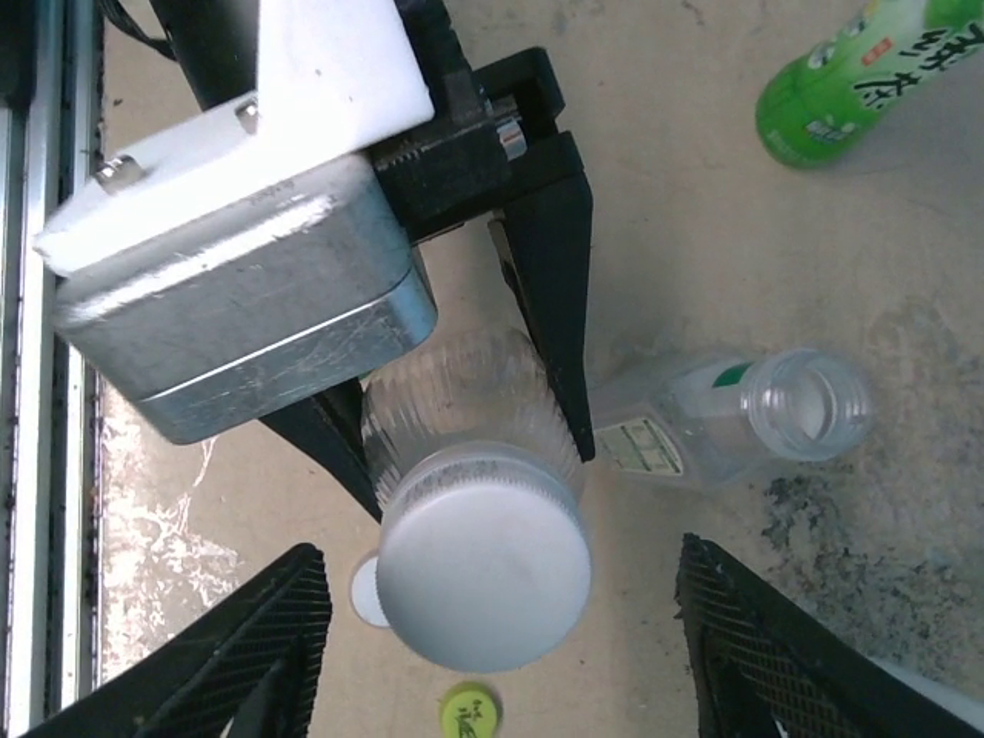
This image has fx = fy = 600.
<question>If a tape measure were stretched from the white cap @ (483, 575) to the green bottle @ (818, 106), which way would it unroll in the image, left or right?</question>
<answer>Right</answer>
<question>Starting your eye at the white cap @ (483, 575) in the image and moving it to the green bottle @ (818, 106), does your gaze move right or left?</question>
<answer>Right</answer>
